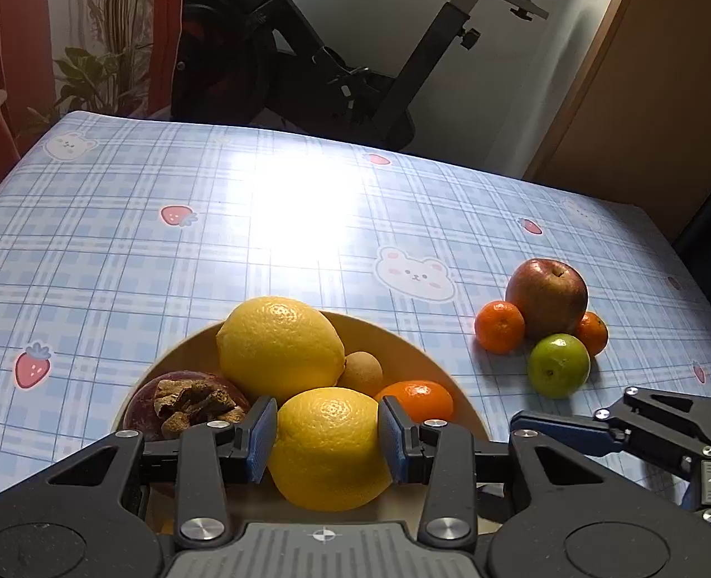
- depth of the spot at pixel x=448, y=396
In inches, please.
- Estimated at 8.3 in.
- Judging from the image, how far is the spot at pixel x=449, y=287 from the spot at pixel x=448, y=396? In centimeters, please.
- Approximately 12.5 cm.
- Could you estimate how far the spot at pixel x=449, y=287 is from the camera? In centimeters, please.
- Maybe 32.0 cm.
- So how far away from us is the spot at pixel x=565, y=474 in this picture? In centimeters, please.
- The camera is 8.0 cm from the spot at pixel x=565, y=474.
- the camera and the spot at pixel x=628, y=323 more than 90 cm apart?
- nope
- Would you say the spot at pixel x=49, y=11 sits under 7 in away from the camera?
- nope
